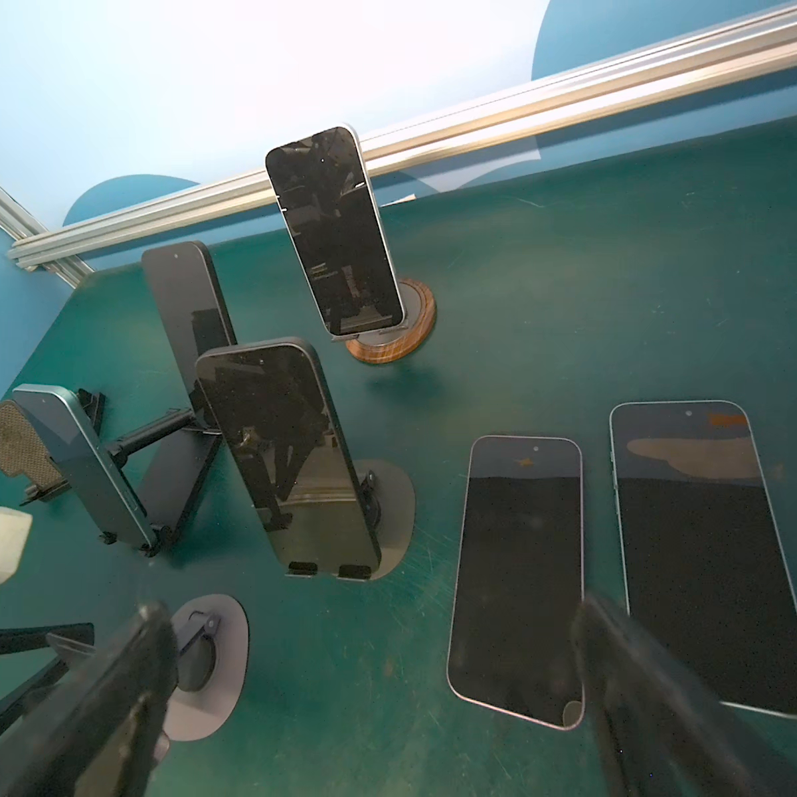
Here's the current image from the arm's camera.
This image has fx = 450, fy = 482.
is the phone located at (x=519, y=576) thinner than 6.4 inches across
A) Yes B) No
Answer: A
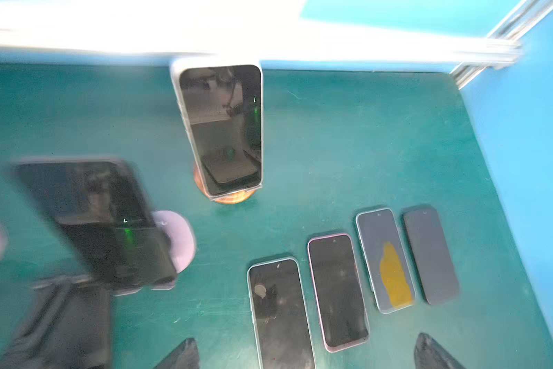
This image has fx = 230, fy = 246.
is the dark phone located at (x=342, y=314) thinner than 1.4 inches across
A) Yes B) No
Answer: B
